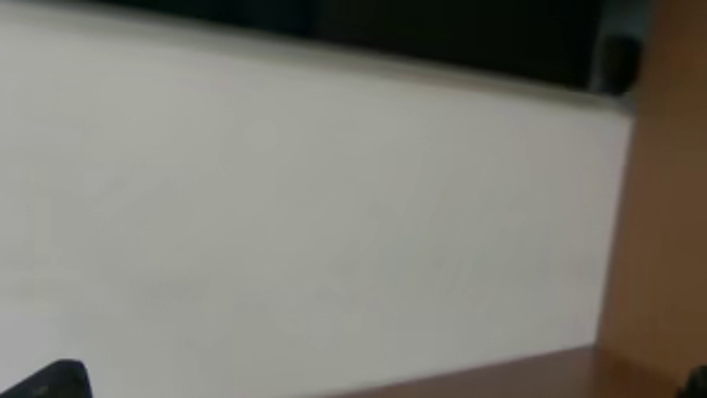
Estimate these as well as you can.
> Please give distance of the spot at pixel (79, 316) from the spot at pixel (353, 242).
(a) 60.5 centimetres
(b) 30.3 centimetres
(b) 30.3 centimetres
> How far does the camera sit from the spot at pixel (183, 74)?
(a) 19.2 centimetres
(b) 44.3 centimetres
(c) 67.2 centimetres
(d) 29.2 centimetres
(c) 67.2 centimetres
> How far off is the spot at pixel (162, 125) from whoever took this picture?
(a) 134.6 centimetres
(b) 67.0 centimetres
(b) 67.0 centimetres
> Tell me if the spot at pixel (549, 314) is farther away than the spot at pixel (305, 173).
(a) No
(b) Yes
(b) Yes
> Any idea how far the spot at pixel (272, 249) is from the spot at pixel (305, 173)?
(a) 8.4 centimetres
(b) 3.9 centimetres
(a) 8.4 centimetres
> How far into the scene is the spot at pixel (353, 242), counting from the camera?
(a) 48.0 centimetres
(b) 84.3 centimetres
(b) 84.3 centimetres
